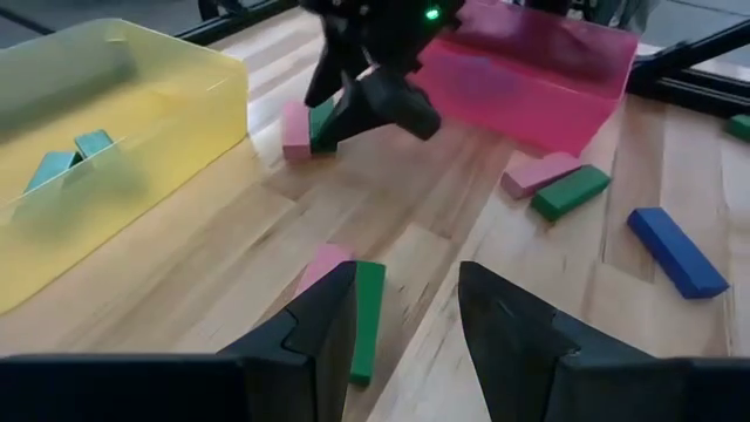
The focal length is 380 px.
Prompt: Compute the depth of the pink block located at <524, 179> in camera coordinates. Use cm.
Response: 32.6

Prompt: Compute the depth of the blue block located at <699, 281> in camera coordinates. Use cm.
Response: 26.0

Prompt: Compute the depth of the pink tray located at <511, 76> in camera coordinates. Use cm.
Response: 34.2

